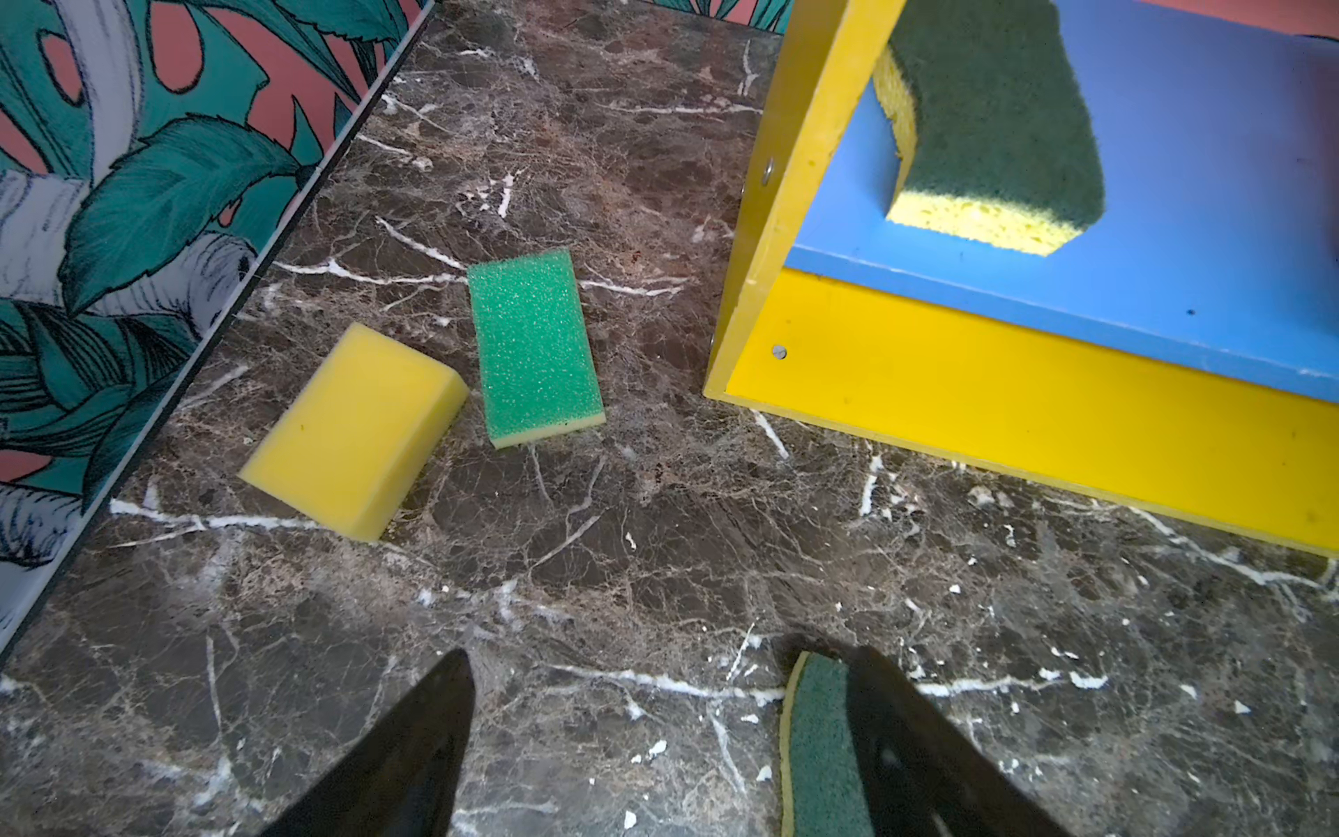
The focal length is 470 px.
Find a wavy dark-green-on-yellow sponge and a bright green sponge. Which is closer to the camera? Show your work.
Wavy dark-green-on-yellow sponge: at (973, 74), depth: about 18.0 cm
Bright green sponge: at (537, 367), depth: about 28.8 cm
Depths: 18.0 < 28.8
Closer: wavy dark-green-on-yellow sponge
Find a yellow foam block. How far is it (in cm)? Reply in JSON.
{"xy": [341, 457], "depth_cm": 25.2}
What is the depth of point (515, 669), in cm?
24.8
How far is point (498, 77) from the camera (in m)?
0.41
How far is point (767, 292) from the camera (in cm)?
20.1
